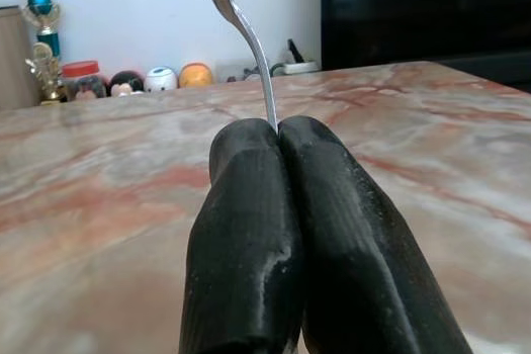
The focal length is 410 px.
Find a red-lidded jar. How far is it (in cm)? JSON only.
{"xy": [84, 84], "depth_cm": 107.2}
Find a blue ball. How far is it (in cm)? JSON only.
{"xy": [39, 3], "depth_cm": 114.5}
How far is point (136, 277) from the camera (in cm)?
24.8
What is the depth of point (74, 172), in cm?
41.1
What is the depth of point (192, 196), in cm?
33.5
